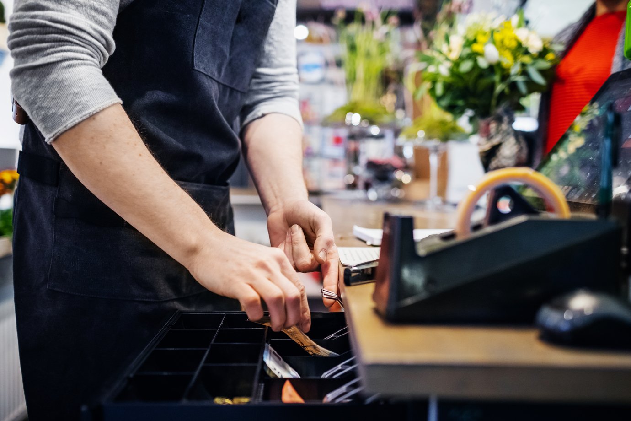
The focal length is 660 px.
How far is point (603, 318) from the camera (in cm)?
59.3
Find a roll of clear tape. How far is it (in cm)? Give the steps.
Pixel: (510, 178)
Endpoints: (458, 206), (555, 184)
Size in pixels = sqrt((555 - 458)**2 + (206 - 184)**2) = 99 px
True size ~ 10.5 cm
Distance from the camera = focal length * true size / size in pixels = 660 * 10.5 / 99 = 70.0 cm
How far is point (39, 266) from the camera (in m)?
1.011
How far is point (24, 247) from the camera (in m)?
1.038
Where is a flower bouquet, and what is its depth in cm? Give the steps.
Pixel: (488, 78)
Endpoints: (477, 14), (503, 164)
Size in pixels = sqrt((503 - 477)**2 + (164 - 14)**2) = 152 px
True size ~ 39.9 cm
Distance from the camera = focal length * true size / size in pixels = 660 * 39.9 / 152 = 173.2 cm
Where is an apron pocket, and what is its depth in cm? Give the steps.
Pixel: (119, 248)
Endpoints: (53, 247), (228, 230)
Size in pixels = sqrt((228 - 53)**2 + (247 - 230)**2) = 176 px
True size ~ 27.1 cm
Distance from the camera = focal length * true size / size in pixels = 660 * 27.1 / 176 = 101.6 cm
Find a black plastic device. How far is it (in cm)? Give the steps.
Pixel: (493, 269)
Endpoints: (375, 284), (619, 252)
Size in pixels = sqrt((619 - 375)**2 + (284 - 252)**2) = 246 px
True size ~ 24.7 cm
Distance from the camera = focal length * true size / size in pixels = 660 * 24.7 / 246 = 66.3 cm
